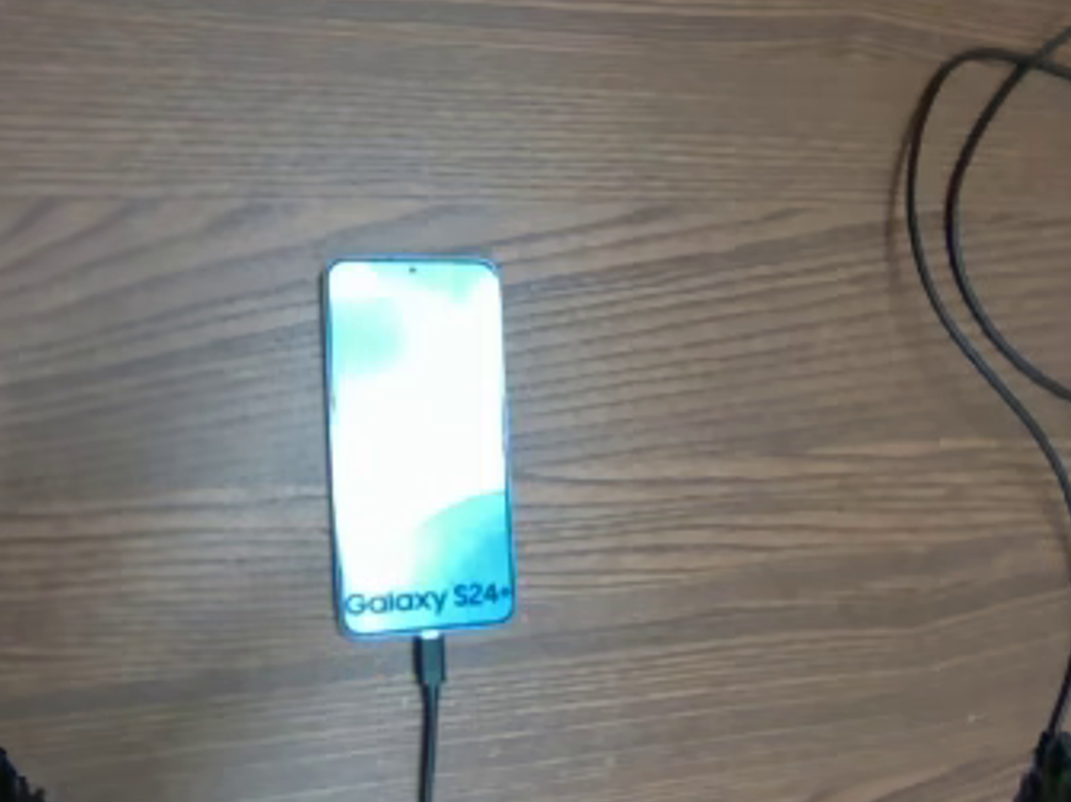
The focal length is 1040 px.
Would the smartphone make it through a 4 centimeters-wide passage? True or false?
false
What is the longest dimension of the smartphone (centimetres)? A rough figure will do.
16 centimeters
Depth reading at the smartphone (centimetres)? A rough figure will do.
45 centimeters
